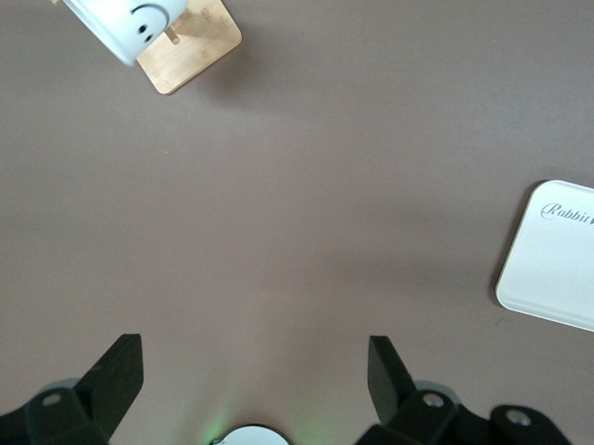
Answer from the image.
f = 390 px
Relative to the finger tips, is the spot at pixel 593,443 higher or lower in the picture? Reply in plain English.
The spot at pixel 593,443 is lower in the picture.
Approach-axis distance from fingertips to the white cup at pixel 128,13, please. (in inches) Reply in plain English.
The axial distance from the jaws to the white cup at pixel 128,13 is 7.2 inches.
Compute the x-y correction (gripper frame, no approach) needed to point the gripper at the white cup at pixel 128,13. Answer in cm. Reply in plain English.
The sideways and vertical offset from the gripper's axis to the white cup at pixel 128,13 is 12.0 centimeters to the left and 21.8 centimeters up.
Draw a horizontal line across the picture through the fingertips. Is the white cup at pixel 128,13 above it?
Yes.
